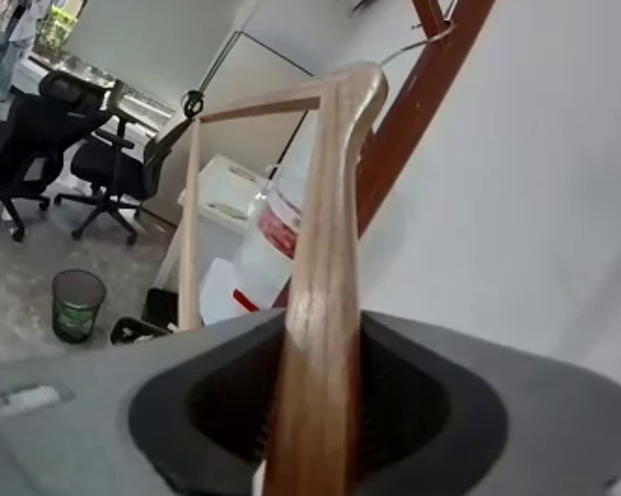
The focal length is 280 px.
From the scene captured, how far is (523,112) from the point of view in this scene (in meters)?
0.38

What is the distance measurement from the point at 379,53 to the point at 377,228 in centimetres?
114.5

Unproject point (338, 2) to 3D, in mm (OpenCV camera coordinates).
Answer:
(279, -2521, 2173)

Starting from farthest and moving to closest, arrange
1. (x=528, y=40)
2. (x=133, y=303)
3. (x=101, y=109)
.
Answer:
(x=133, y=303)
(x=101, y=109)
(x=528, y=40)

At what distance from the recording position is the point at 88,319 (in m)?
1.12

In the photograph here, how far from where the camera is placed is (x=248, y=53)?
2.04 m

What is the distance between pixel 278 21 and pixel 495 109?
2.71 metres

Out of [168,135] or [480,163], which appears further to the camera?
[168,135]

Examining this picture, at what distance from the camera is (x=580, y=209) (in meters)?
0.27

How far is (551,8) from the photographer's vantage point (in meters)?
0.33

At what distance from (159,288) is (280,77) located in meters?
1.98

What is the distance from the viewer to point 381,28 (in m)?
1.36

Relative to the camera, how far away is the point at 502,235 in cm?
37.9

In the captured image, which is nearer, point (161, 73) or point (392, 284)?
point (392, 284)

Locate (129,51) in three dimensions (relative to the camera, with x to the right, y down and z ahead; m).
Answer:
(-1.953, -1.899, 2.147)

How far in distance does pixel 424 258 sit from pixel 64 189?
249.6 cm

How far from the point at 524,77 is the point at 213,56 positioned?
2923mm

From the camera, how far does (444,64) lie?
0.427 ft

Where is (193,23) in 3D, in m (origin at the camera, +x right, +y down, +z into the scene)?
(-1.273, -2.209, 2.142)

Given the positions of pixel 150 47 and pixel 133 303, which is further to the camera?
pixel 150 47

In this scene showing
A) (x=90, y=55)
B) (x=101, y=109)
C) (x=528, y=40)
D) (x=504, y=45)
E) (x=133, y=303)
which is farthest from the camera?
(x=90, y=55)

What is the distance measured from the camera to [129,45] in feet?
6.96

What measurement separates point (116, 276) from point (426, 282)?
175.1cm
